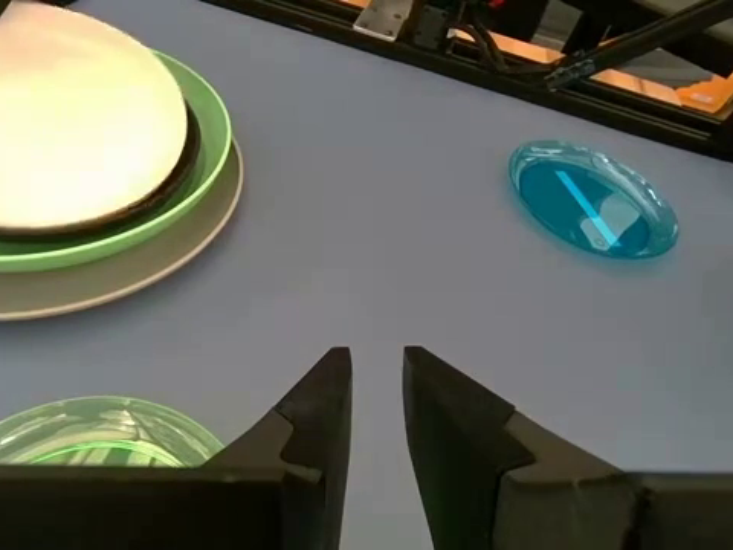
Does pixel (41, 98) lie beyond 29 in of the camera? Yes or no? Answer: No
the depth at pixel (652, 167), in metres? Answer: About 0.545 m
